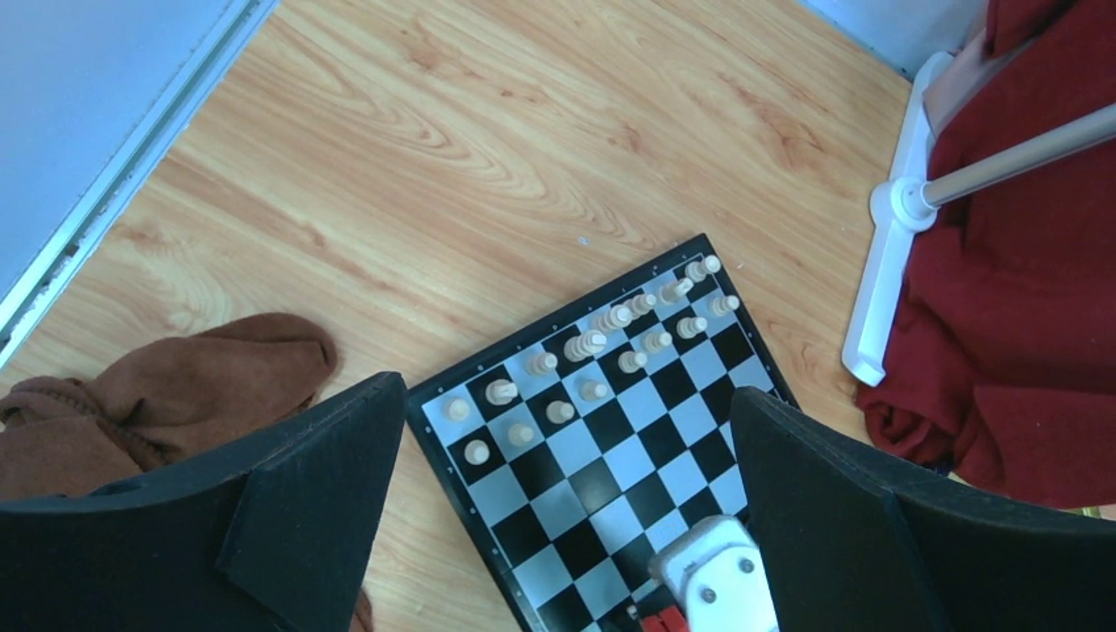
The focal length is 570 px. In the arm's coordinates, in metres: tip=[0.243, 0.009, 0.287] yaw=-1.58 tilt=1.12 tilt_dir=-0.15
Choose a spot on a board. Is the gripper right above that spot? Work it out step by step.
Board: pixel (579, 500)
Spot straight below the gripper: (459, 426)
Gap right in the image ≈ 0.089 m
Gap up in the image ≈ -0.049 m
Image right, in the arm's axes = (cos(yaw), sin(yaw)) = (cos(-1.58), sin(-1.58)) = (-0.009, -1.000)
Image up, in the arm's axes = (-sin(yaw), cos(yaw)) = (1.000, -0.009)
Move = gap right * image right + gap up * image up = 0.089 * (-0.009, -1.000) + (-0.049) * (1.000, -0.009) = (-0.050, -0.089) m
Goal = tip + move = (0.243, 0.009) + (-0.050, -0.089) = (0.193, -0.080) m
Length of the move = sqrt((-0.050)^2 + (-0.089)^2) = 0.102 m
Lined up (within 0.02 m)? 0.102 >= 0.02, so no
